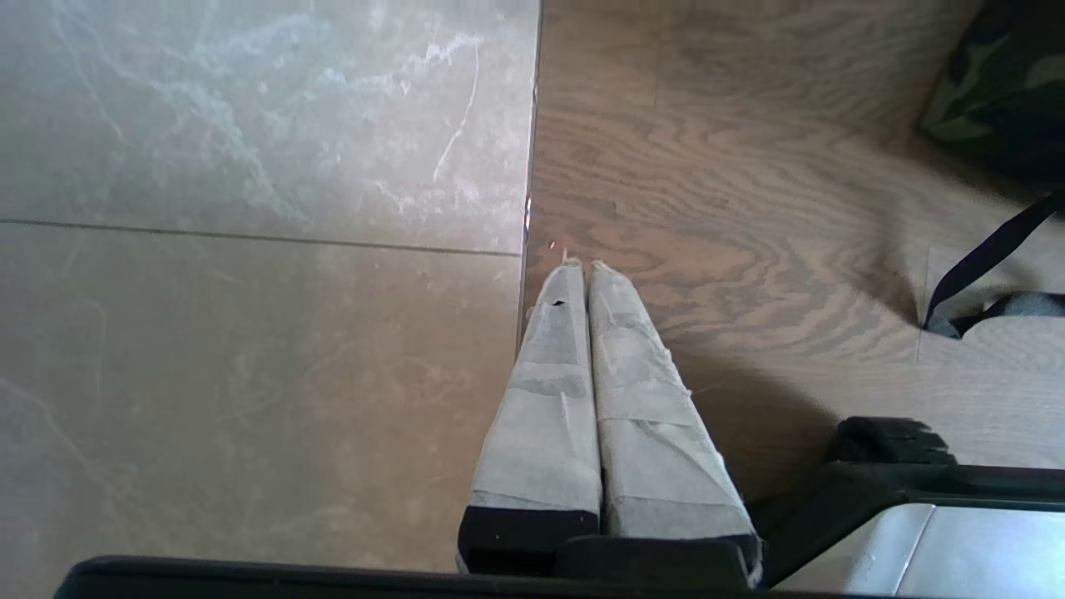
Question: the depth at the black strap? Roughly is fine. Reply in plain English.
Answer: In this image, the depth of the black strap is roughly 52 cm.

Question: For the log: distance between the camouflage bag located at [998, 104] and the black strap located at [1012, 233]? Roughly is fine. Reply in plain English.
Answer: The estimated distance from the black strap located at [1012, 233] to the camouflage bag located at [998, 104] is 13 cm.

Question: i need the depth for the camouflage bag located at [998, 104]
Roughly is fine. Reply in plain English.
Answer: Seen from the camera, the camouflage bag located at [998, 104] lies at a depth of 48 cm.

